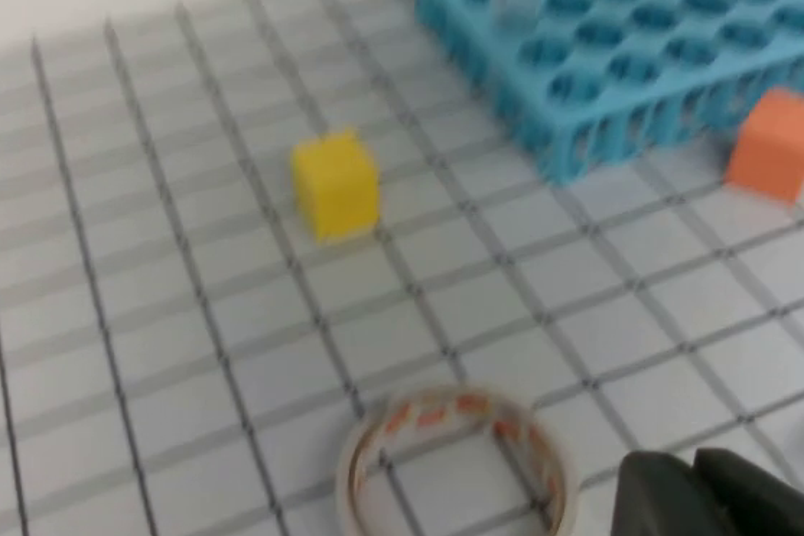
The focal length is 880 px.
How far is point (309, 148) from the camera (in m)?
0.470
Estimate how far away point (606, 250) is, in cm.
45.9
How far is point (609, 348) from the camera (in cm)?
41.6
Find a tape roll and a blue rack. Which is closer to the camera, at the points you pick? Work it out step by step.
Tape roll: pixel (429, 413), depth ≈ 38.8 cm
Blue rack: pixel (660, 36), depth ≈ 46.3 cm
Depths: 38.8 < 46.3
Closer: tape roll
